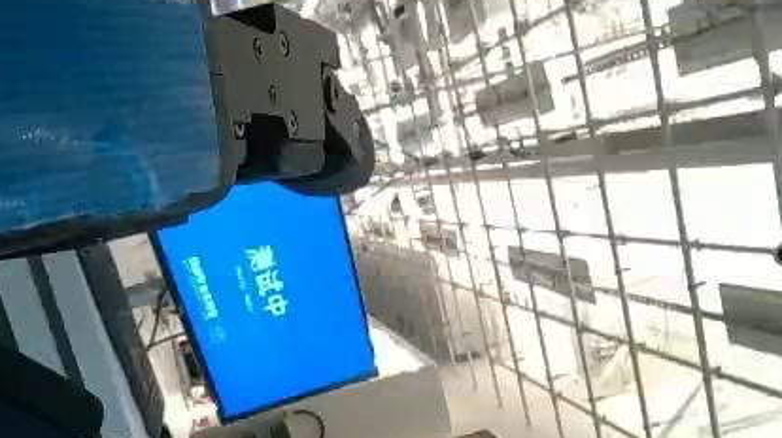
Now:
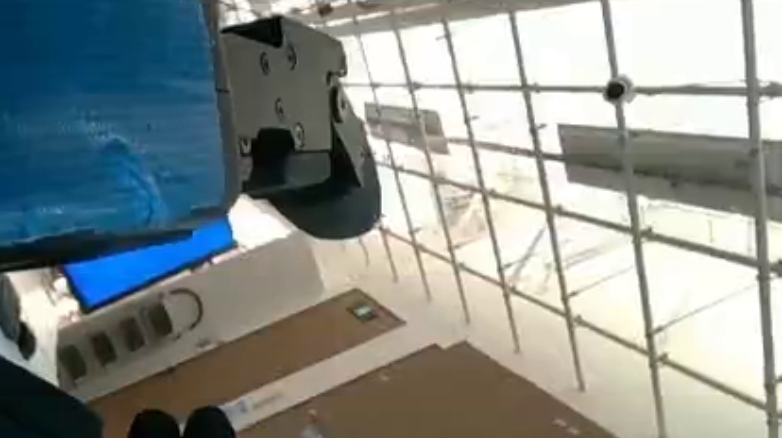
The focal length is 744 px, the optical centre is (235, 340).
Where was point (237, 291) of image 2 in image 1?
[360, 419]
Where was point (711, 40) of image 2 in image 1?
out of view
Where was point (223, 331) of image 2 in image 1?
out of view
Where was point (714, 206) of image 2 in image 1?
out of view
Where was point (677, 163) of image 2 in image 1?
out of view
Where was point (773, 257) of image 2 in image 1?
out of view
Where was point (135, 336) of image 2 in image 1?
out of view
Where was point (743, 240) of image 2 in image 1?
out of view
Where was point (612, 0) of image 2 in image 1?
out of view
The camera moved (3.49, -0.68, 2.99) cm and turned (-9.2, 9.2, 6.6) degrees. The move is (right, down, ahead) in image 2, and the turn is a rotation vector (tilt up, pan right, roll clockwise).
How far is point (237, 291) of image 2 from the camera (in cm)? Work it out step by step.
In image 1: (360, 419)
Lens distortion: small
With the camera's turn undone = (360, 419) rotated by (9.2, -9.2, -6.6) degrees = (240, 291)
Shift in x = 240 - 237 = 3 px, too small to triangulate
Depth ~ 468.9 cm
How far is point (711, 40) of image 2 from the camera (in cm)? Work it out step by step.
In image 1: out of view, so can't triangulate
Depth ~ 247.8 cm
